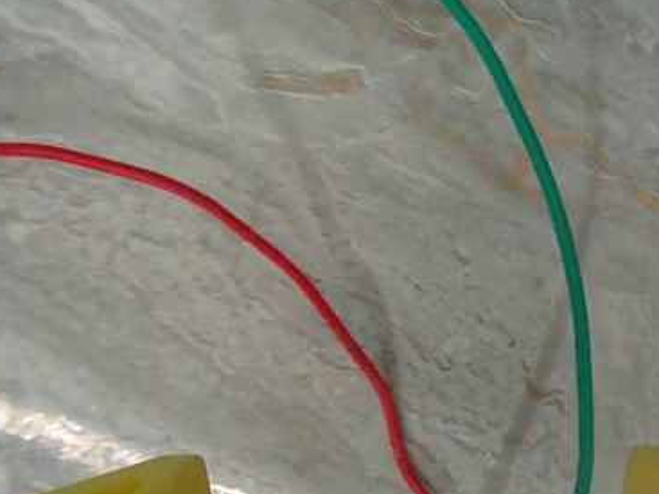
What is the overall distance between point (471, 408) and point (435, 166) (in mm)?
57

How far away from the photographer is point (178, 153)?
17.0 cm

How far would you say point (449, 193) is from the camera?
0.16 metres

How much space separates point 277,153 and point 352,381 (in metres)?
0.06

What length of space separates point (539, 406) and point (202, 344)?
3.15 inches

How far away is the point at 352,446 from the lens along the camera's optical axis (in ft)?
0.54

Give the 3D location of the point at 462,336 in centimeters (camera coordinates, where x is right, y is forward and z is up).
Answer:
(3.1, 16.1, -2.1)

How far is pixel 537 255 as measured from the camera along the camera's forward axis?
159 mm

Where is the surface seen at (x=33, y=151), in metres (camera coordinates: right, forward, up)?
(-0.070, 0.174, 0.023)

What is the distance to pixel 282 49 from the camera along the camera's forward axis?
166 mm

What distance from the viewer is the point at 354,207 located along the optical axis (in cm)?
16.4

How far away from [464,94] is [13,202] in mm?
110

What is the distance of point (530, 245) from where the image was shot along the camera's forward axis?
15.9 centimetres

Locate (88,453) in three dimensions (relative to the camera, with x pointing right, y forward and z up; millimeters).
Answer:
(-56, 173, -48)

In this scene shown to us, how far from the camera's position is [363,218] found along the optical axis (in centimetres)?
16.4

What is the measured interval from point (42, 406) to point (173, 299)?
0.132 ft

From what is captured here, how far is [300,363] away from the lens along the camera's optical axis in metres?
0.17

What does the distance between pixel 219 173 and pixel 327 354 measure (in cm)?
4.9
